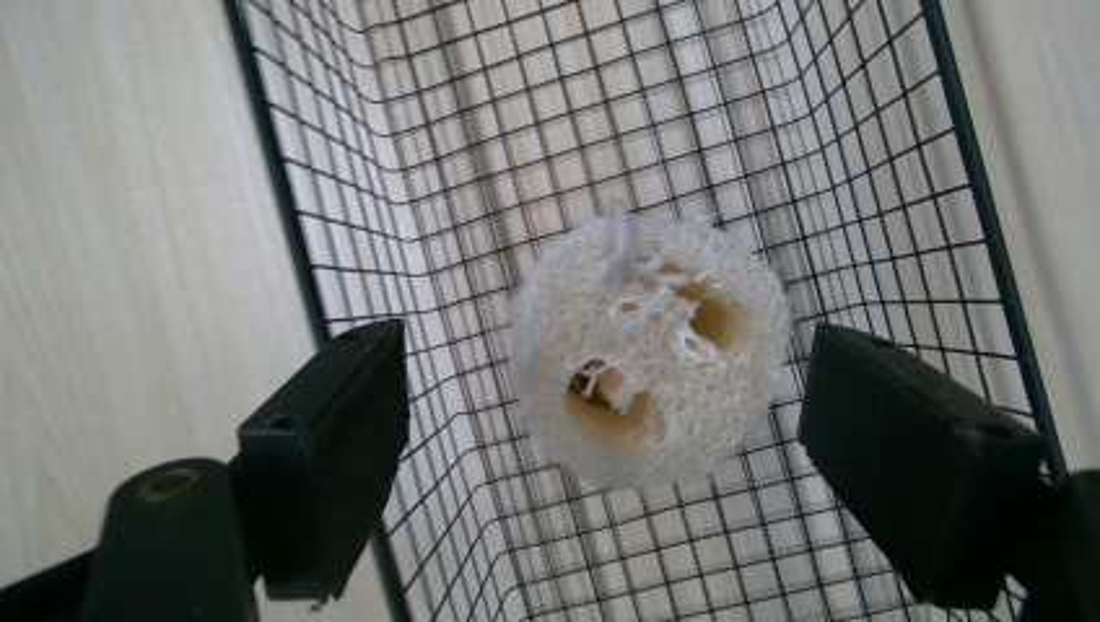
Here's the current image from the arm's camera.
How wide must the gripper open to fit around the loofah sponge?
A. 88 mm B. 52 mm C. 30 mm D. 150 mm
B. 52 mm
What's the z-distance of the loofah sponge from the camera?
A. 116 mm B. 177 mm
A. 116 mm
